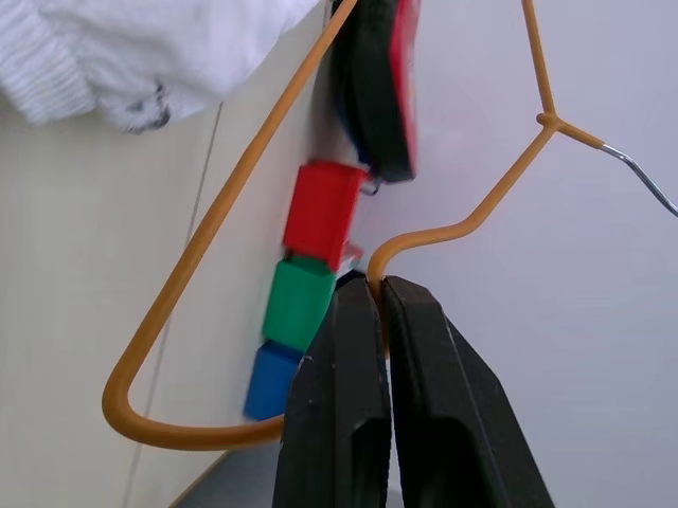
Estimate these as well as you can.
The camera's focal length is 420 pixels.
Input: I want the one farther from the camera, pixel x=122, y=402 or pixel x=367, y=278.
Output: Pixel x=367, y=278 is further.
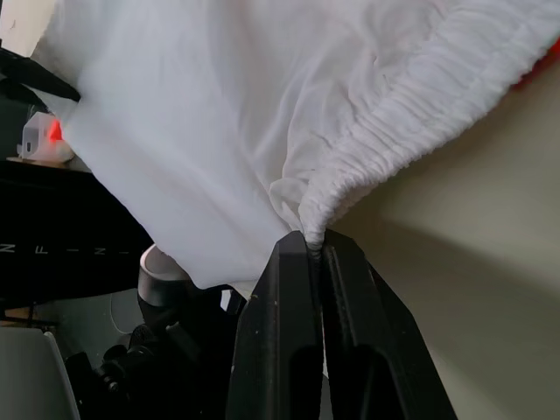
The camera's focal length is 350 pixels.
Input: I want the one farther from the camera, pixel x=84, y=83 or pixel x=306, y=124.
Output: Pixel x=84, y=83 is further.
